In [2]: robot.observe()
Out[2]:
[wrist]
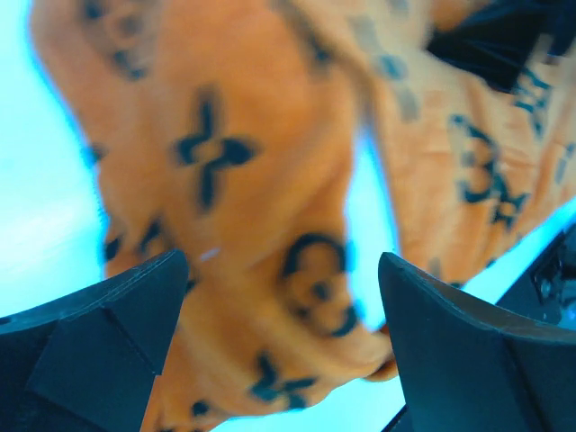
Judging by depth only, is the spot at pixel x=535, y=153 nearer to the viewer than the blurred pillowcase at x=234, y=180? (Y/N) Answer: N
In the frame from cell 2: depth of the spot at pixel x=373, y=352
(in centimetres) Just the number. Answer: 22.9
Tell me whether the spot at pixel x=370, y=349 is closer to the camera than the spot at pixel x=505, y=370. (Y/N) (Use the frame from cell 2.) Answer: N
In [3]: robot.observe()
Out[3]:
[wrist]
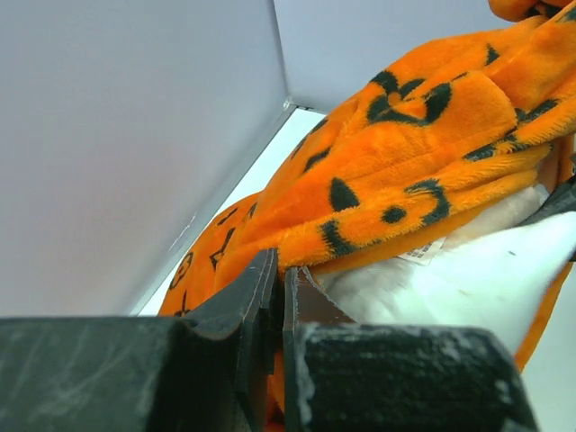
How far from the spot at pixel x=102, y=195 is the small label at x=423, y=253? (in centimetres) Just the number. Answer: 55.0
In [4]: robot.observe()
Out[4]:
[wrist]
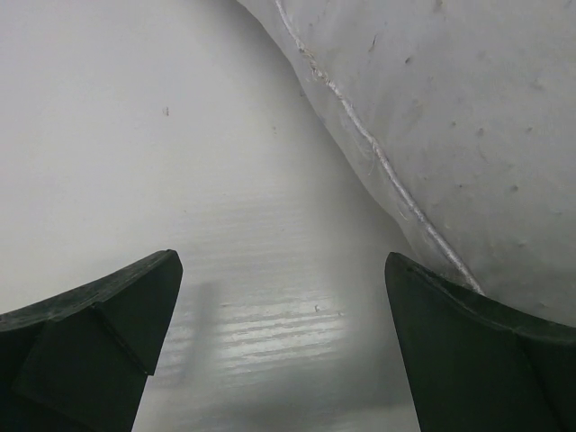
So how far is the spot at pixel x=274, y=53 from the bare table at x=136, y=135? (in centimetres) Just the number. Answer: 11.3
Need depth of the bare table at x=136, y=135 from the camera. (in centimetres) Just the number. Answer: 22.3
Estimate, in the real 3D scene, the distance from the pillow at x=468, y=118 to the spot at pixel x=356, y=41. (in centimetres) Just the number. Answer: 5.0
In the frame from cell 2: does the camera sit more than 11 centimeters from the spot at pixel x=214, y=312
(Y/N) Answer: Y
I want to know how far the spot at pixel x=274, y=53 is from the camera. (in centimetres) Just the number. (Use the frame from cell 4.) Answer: 25.2
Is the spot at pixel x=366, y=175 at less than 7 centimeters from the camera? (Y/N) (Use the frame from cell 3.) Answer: N
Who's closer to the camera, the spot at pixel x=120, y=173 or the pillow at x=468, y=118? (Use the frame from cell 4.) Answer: pillow at x=468, y=118
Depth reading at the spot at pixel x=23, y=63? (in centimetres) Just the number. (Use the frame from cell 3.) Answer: 41.5
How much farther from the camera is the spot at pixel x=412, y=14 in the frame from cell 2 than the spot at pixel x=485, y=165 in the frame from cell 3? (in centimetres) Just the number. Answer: 12.8
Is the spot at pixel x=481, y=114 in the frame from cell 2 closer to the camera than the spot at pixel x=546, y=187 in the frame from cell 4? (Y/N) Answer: N
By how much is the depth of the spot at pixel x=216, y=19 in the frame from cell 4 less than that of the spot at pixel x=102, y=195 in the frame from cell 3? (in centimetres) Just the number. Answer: 29.3
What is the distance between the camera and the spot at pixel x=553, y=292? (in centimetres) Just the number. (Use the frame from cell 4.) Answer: 8.0
